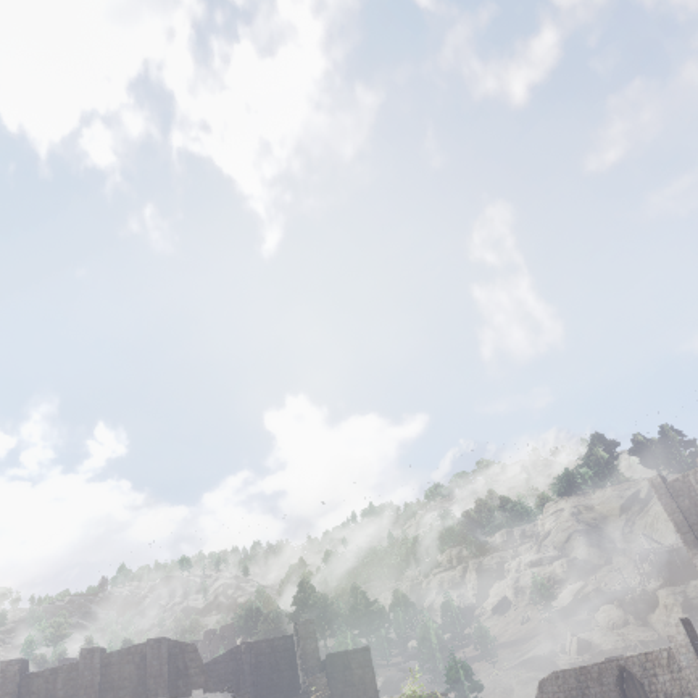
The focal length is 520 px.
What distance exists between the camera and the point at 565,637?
79001mm

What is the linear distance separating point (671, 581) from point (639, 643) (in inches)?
476

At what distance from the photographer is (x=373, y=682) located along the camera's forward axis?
43.8m

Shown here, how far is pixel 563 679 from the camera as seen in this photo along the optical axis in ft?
123

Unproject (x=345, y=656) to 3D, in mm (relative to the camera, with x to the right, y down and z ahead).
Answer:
(-542, 27904, 44873)

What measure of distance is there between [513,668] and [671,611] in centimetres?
2269

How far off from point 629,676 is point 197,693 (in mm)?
29328

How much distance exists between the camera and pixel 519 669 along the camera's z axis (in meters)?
69.8

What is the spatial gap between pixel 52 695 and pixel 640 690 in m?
38.0

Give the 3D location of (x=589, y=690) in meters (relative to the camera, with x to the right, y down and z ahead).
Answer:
(16.57, 24.05, 35.77)

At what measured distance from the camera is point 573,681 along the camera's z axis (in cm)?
3679

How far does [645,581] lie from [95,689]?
74.3m

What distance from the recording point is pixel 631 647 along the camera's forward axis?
219ft

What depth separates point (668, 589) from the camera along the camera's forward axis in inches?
2652

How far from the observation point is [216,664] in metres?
40.0

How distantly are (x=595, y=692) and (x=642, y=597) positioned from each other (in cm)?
4134

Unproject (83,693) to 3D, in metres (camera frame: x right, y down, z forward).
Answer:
(-16.88, 21.79, 30.15)

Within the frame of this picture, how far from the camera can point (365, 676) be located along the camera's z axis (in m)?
44.1
